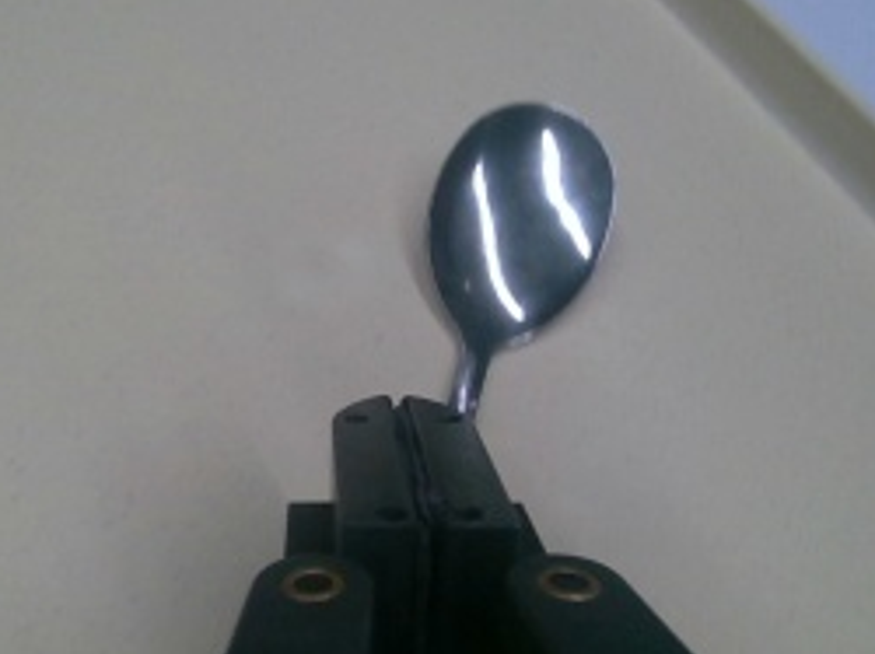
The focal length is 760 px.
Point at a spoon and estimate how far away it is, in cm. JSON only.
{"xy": [526, 187], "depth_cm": 14.7}
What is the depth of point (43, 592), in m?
0.119
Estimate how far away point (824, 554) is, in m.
0.137
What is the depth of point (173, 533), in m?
0.125
